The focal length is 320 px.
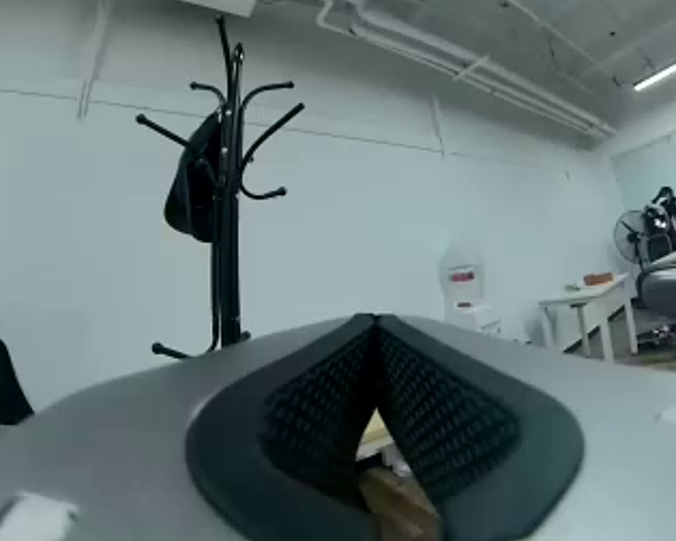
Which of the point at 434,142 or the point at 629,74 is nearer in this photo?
the point at 434,142

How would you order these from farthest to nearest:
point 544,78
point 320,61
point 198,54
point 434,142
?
point 544,78 → point 434,142 → point 320,61 → point 198,54

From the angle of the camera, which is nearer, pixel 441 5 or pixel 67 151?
pixel 67 151

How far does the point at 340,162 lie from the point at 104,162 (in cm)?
135.4

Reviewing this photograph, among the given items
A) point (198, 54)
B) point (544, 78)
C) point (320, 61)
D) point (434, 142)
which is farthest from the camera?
point (544, 78)

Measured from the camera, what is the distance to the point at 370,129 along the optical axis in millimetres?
2120

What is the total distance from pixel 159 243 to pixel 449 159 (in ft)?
7.117

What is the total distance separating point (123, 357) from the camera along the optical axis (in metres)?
1.423

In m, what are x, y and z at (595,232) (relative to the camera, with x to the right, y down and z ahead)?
(3.404, -0.284, 3.601)

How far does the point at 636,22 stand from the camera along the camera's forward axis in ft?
6.944

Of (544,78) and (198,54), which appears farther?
(544,78)

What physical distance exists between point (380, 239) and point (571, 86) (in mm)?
3734

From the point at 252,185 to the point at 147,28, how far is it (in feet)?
3.897

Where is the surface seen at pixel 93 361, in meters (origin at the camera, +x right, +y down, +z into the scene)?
(-1.089, 0.474, 1.358)

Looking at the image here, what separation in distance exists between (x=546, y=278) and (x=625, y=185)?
9.095 ft

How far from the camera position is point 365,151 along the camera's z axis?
2089 millimetres

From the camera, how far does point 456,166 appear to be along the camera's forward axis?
2.471 meters

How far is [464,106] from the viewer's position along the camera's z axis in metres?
2.646

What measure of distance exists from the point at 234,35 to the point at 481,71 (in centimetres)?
199.2

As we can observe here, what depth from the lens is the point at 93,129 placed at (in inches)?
53.32

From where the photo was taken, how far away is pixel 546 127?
11.137 ft

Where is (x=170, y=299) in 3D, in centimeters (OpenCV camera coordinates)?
(-79.5, 16.9, 153.6)

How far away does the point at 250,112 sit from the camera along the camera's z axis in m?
1.739
